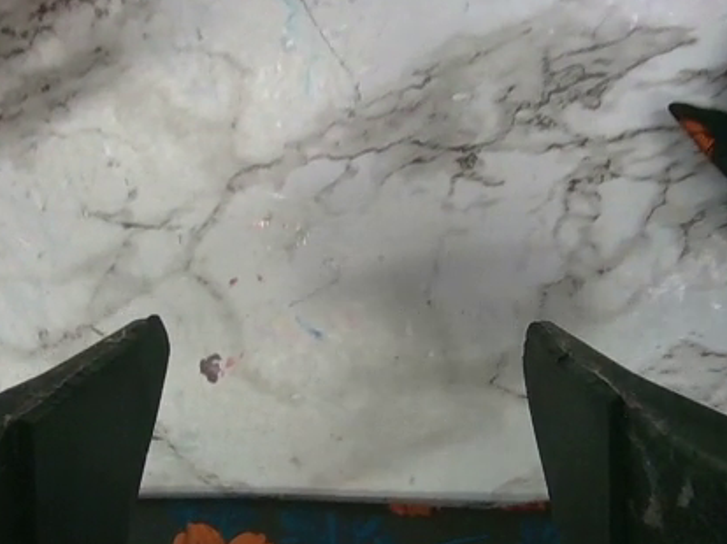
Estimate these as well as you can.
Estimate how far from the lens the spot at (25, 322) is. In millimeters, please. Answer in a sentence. From where the picture was taken, the spot at (25, 322) is about 232 mm away.
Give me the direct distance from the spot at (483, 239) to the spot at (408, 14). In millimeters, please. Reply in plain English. Straight-line distance, the spot at (483, 239) to the spot at (408, 14): 67 mm.
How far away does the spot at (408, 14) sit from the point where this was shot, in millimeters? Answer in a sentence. Looking through the camera, the spot at (408, 14) is about 189 mm away.
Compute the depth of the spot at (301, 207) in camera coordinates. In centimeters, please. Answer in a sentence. Seen from the camera, the spot at (301, 207) lies at a depth of 20.7 cm.
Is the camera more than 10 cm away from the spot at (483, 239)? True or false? true
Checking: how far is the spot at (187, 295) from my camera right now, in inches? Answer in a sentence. Along the camera's viewing axis, the spot at (187, 295) is 8.6 in out.
